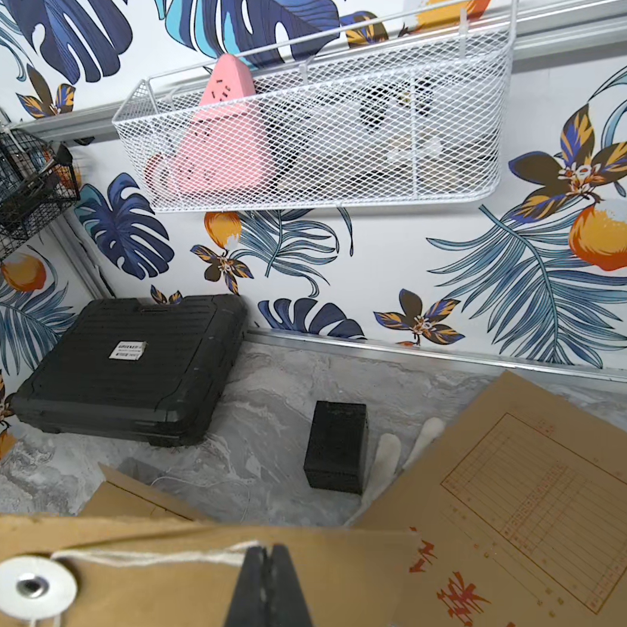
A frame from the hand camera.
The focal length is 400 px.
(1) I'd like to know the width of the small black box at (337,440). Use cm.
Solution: about 7.2 cm
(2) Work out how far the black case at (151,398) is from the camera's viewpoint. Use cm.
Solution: about 61.8 cm
